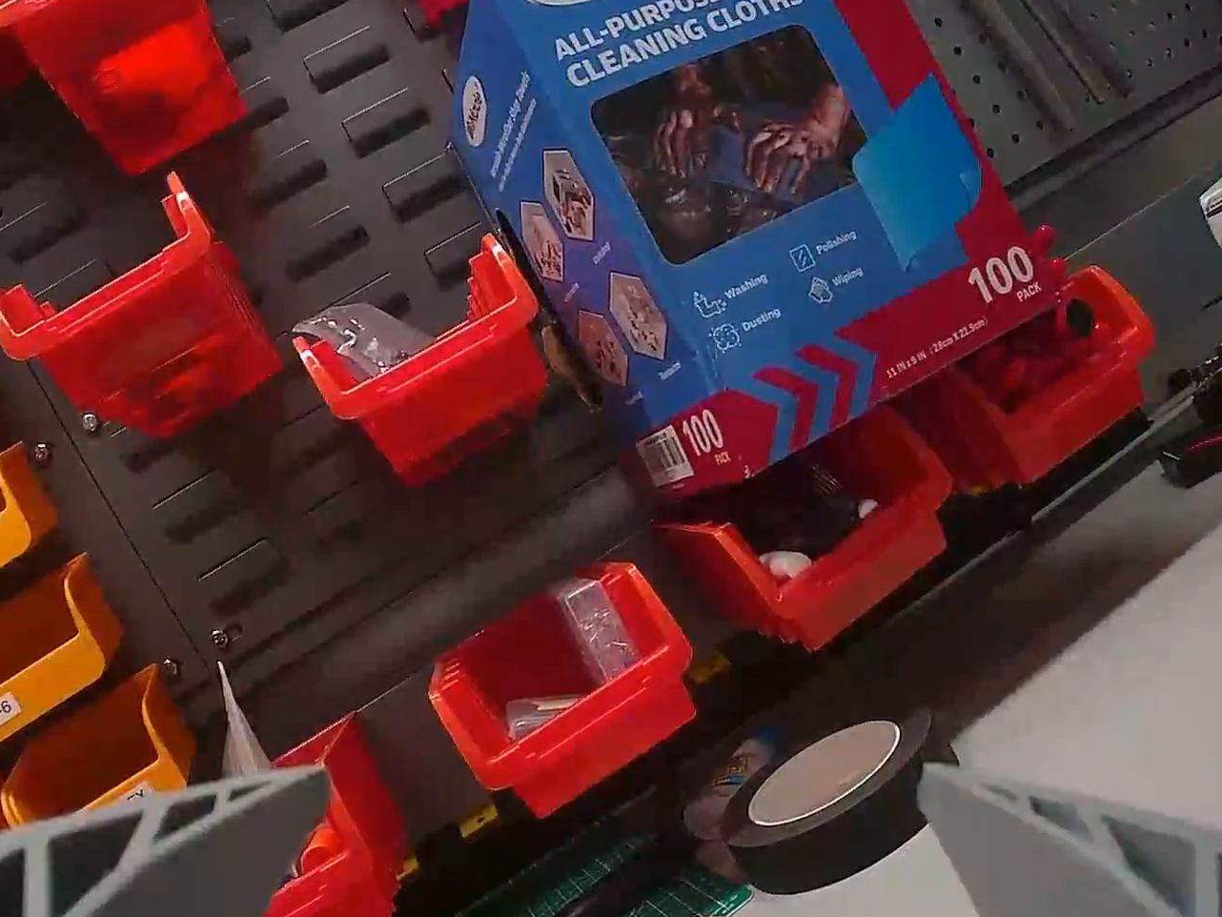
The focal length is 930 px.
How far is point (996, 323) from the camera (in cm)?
40.7
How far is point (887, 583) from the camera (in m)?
0.417
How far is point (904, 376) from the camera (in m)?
0.392
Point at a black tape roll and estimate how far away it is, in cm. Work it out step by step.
Position in the image: (828, 805)
Edges: (734, 861), (942, 742)
Apparent size = sqrt((942 - 734)^2 + (861 - 742)^2) = 240 px
True size: about 10.3 cm
Distance from the camera = focal length * true size / apparent size = 930 * 10.3 / 240 = 39.9 cm
